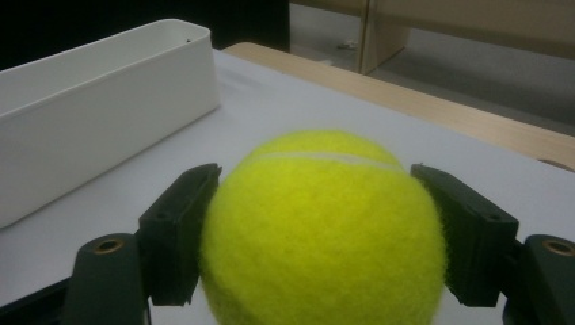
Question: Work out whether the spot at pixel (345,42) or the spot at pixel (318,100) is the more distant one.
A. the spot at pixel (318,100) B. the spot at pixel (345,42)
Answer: B

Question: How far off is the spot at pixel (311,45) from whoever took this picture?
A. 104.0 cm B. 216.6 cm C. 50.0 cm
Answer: B

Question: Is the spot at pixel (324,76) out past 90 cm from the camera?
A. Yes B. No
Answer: B

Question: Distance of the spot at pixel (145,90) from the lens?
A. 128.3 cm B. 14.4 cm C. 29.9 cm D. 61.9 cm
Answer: C

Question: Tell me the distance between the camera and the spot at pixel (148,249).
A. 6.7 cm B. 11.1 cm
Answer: A

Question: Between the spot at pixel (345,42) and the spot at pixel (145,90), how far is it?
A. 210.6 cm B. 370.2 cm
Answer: A

